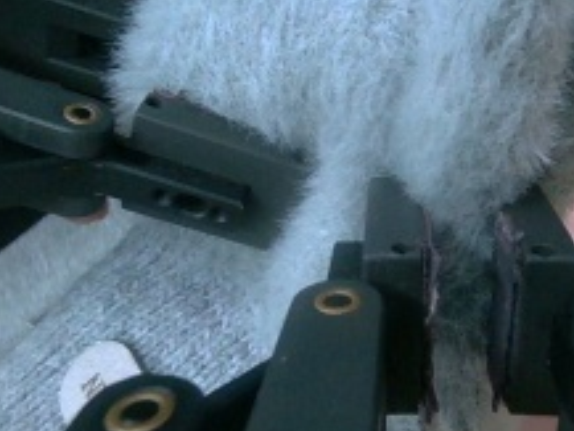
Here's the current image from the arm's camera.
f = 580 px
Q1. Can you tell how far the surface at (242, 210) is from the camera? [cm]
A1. 11.1 centimetres

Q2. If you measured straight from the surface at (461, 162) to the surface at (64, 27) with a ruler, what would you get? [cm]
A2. 9.3 centimetres

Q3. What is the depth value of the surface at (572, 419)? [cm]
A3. 6.9 centimetres

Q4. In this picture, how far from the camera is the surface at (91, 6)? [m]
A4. 0.127 metres

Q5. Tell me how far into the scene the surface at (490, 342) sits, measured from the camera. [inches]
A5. 3.3 inches

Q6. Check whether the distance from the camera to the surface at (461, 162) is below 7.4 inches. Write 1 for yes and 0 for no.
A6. 1

